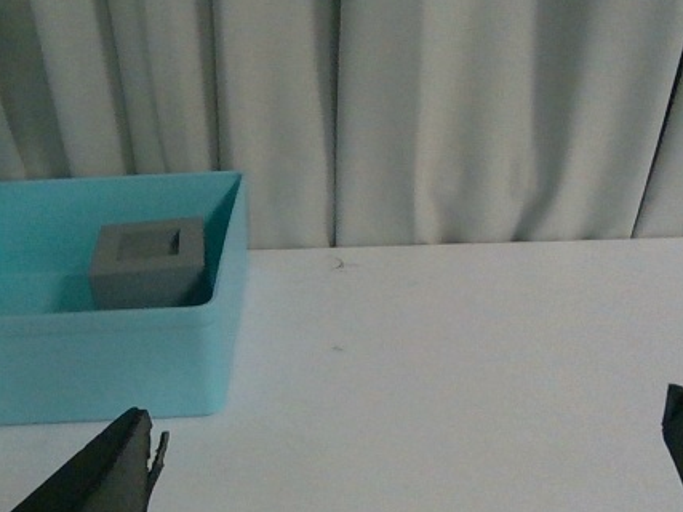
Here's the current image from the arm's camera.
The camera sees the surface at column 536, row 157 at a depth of 65.0 centimeters.
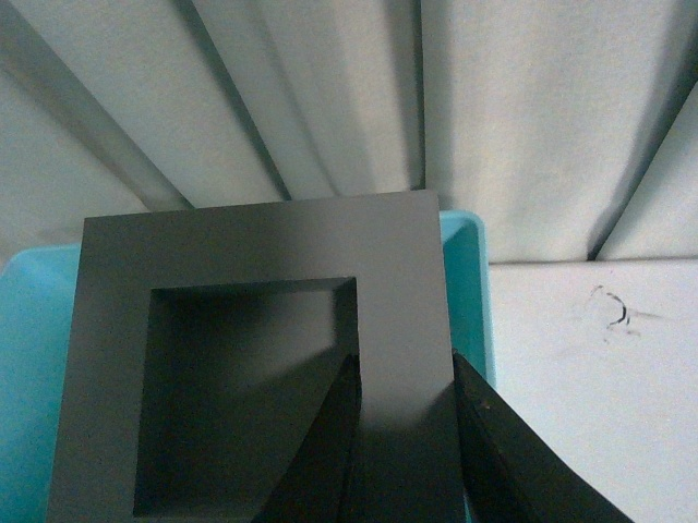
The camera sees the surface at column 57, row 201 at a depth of 30.1 centimeters.
